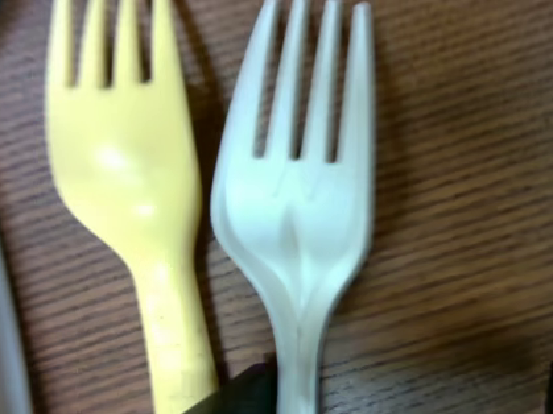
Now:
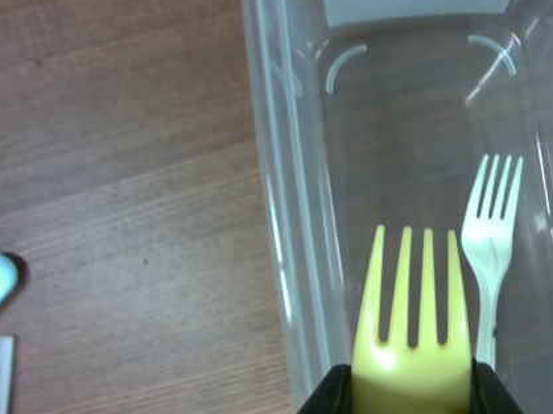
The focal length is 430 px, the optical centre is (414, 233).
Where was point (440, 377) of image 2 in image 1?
moved
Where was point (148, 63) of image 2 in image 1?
out of view
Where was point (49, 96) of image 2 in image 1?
out of view
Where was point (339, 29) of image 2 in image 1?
out of view
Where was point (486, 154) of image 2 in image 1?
out of view
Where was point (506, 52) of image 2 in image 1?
out of view
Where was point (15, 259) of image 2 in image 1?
out of view
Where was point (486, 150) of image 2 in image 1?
out of view
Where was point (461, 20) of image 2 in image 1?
out of view
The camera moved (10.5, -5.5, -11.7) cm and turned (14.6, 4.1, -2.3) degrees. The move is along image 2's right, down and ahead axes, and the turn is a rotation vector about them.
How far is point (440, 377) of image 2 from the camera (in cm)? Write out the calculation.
In image 1: it moved, so can't triangulate
Estimated depth ≈ 9.2 cm
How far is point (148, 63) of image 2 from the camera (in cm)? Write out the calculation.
In image 1: out of view, so can't triangulate
Estimated depth ≈ 21.1 cm
